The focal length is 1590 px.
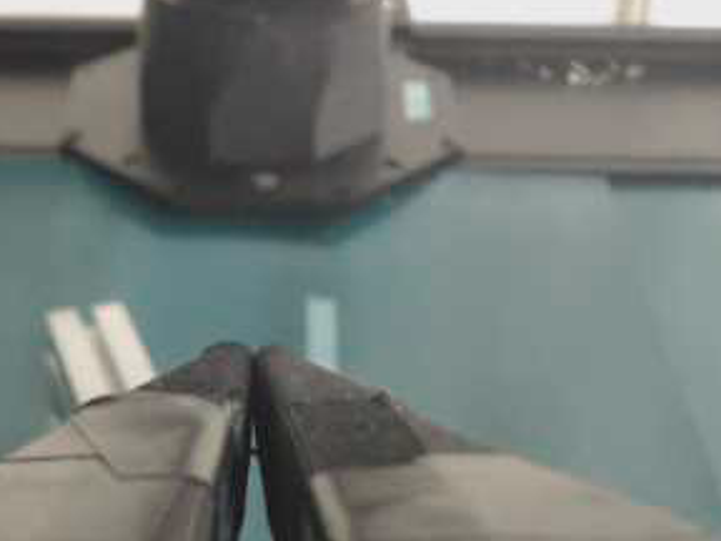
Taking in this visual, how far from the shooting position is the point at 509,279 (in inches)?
29.60

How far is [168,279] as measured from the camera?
2.414 ft

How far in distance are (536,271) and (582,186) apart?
98 millimetres

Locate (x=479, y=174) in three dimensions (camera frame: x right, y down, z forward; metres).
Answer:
(0.063, -0.051, 0.846)

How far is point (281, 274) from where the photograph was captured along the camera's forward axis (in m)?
0.74

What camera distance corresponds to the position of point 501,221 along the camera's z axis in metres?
0.80

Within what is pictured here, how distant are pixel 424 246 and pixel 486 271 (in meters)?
0.04

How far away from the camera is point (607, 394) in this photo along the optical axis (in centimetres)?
67.3

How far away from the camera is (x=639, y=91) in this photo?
3.136 ft

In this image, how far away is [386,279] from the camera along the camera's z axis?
0.75 meters

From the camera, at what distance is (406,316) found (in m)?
0.72

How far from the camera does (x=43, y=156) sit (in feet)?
2.76

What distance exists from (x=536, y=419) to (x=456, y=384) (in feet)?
0.13

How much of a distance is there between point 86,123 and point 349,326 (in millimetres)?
220

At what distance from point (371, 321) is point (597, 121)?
0.26 m

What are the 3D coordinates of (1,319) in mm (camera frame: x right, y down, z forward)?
(-159, 22, 698)

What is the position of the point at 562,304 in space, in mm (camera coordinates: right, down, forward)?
(92, 16, 736)
